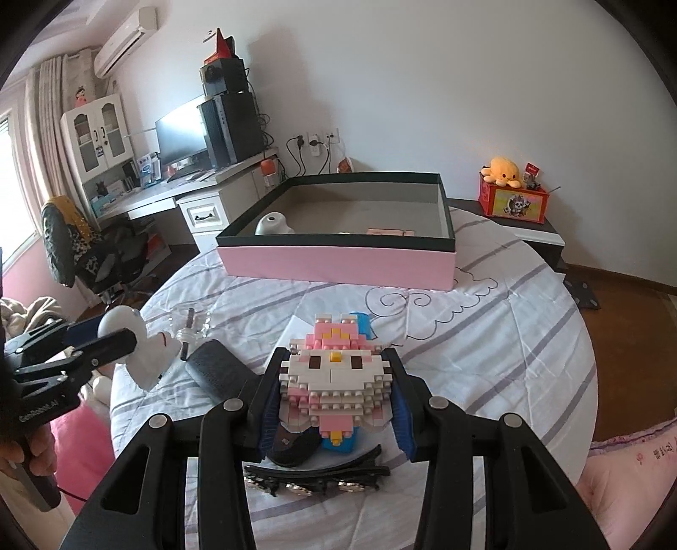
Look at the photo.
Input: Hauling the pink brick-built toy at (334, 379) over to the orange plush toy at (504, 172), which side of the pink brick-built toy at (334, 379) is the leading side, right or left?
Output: right
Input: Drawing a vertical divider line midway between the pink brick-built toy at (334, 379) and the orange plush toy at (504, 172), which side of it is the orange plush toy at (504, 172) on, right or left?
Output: right
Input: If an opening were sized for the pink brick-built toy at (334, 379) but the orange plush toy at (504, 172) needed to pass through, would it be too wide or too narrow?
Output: too narrow
